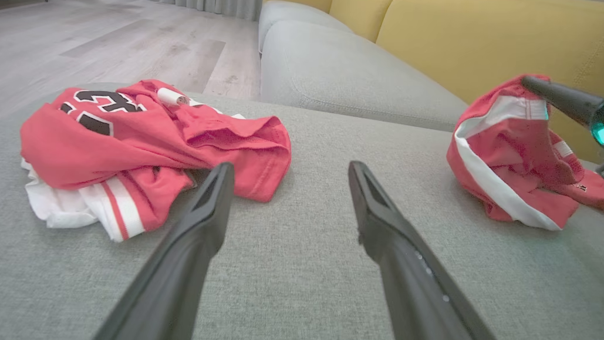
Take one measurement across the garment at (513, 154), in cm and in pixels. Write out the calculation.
Real size ≈ 15.0 cm
Opposite edges: (469, 106), (569, 216)
Size in the image = sqrt((569 - 469)^2 + (216 - 106)^2) = 149 px
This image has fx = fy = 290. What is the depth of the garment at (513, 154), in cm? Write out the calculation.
Distance = focal length * real size / size in the image = 290 * 15.0 / 149 = 29.2 cm
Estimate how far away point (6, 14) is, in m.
1.73
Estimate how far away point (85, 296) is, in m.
0.15
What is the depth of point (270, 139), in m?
0.27
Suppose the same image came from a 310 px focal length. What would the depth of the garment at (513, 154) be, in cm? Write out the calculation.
Distance = focal length * real size / size in the image = 310 * 15.0 / 149 = 31.2 cm
